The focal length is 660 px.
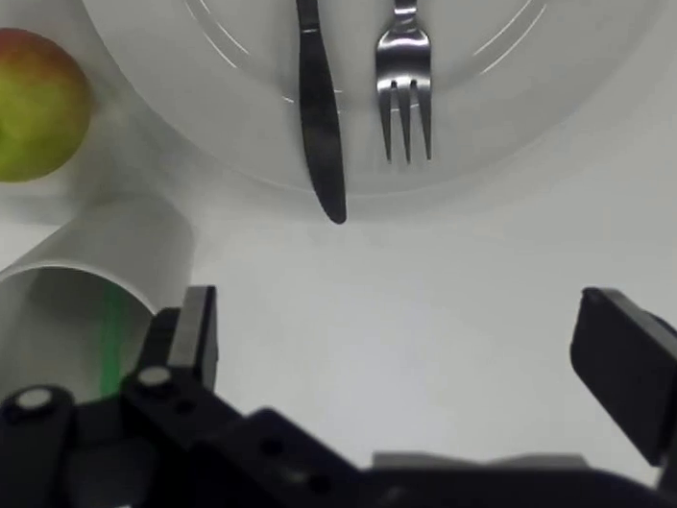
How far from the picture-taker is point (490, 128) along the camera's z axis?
313mm

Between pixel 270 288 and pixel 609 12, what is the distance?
0.21 m

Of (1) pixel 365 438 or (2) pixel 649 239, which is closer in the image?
(2) pixel 649 239

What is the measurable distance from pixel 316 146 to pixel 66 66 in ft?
0.38

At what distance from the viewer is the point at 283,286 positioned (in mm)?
366

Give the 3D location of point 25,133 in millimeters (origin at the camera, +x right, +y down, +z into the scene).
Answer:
(-129, -50, 257)

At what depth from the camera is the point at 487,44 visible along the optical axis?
30.5 cm

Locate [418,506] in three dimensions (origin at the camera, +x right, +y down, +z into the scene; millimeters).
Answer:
(9, 29, 80)

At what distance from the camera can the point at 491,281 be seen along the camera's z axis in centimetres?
37.0

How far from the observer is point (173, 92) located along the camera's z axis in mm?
296

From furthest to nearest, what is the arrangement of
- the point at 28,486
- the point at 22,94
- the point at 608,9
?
the point at 608,9 > the point at 22,94 > the point at 28,486

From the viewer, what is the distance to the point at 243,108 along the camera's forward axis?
30.6cm

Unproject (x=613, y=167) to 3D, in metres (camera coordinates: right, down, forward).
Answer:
(0.136, -0.044, 0.346)

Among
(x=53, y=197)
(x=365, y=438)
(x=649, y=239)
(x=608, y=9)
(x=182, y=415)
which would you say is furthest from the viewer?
(x=365, y=438)

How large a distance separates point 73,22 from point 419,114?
0.17m

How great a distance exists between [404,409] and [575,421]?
0.10 meters

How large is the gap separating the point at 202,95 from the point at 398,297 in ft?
0.51

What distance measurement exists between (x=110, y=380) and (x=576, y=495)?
239mm

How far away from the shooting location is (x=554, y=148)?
33.9 centimetres

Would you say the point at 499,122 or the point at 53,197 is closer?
the point at 499,122

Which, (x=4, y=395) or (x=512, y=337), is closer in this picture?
(x=4, y=395)

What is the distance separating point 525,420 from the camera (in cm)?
41.1

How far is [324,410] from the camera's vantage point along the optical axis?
0.40 meters
